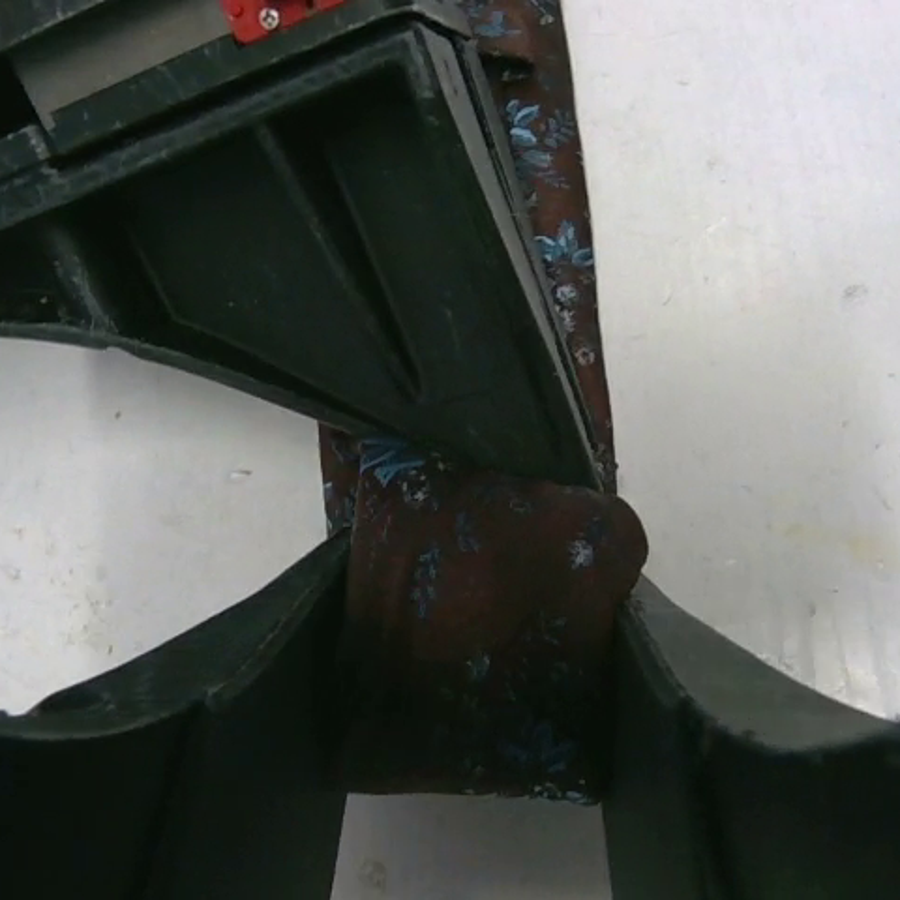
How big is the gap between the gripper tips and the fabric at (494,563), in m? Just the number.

0.031

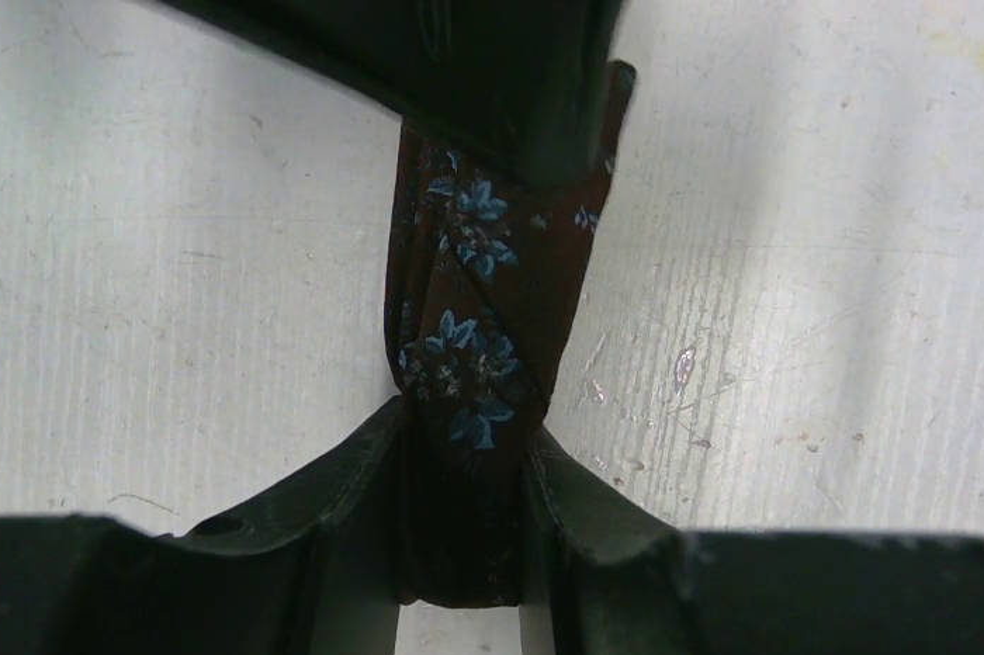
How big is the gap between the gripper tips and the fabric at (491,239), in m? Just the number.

0.049

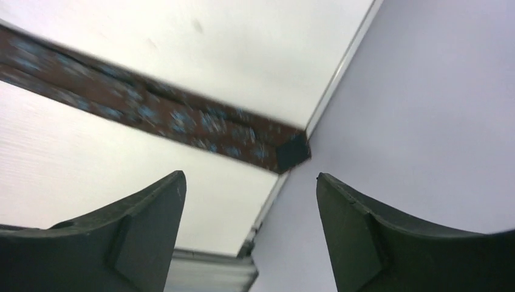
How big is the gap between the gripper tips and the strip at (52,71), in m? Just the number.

0.253

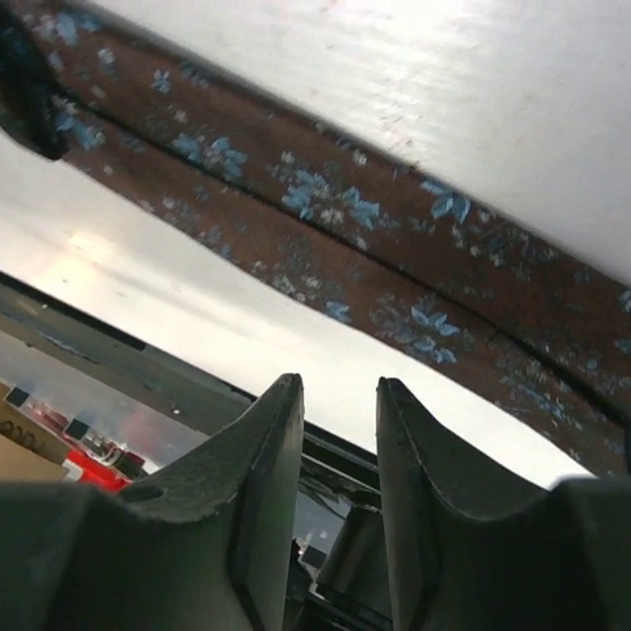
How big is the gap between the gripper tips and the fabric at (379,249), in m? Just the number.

0.037

